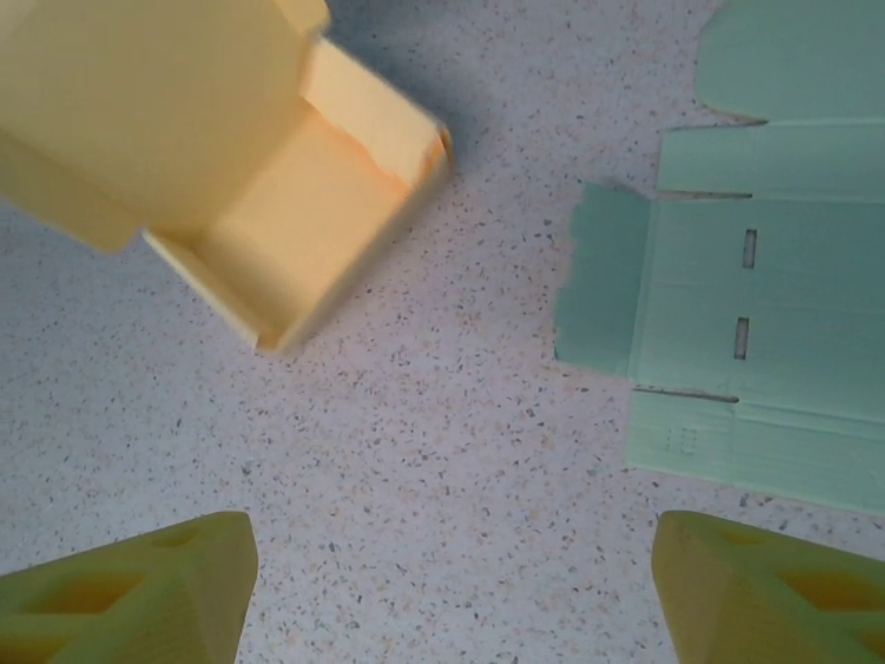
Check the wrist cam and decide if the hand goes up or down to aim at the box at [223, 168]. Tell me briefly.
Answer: Direction: up.
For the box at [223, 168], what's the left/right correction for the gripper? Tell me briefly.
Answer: Probably 14.2 centimetres to the left.
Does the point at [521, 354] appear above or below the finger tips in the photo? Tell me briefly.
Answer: In the photo, the point at [521, 354] is above the finger tips.
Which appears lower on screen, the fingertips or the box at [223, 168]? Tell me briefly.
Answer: In the picture, the fingertips appear lower than the box at [223, 168].
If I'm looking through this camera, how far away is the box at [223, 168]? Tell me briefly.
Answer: 33.8 centimetres from the camera.
